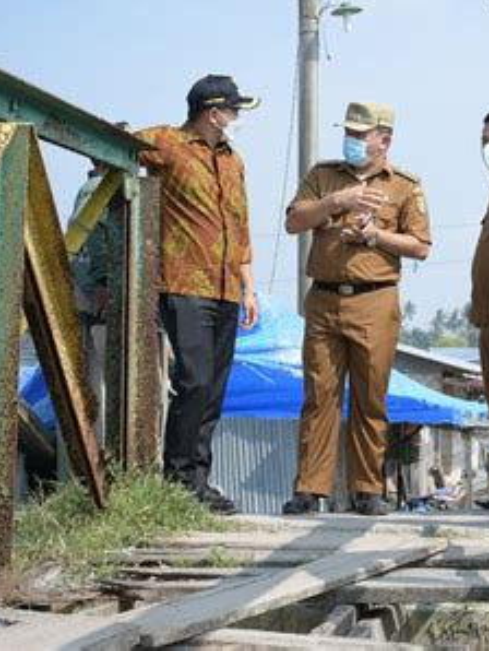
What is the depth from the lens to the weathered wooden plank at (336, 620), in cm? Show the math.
Edge pixels: (320, 636), (353, 605)
True size parallel to the image plane ≈ 11.7 cm
Apparent size = √((353 − 320)² + (636 − 605)²) = 45 px
Focal length ≈ 1300 px
Distance from the camera = focal length × true size / apparent size = 1300 × 11.7 / 45 = 338.0 cm
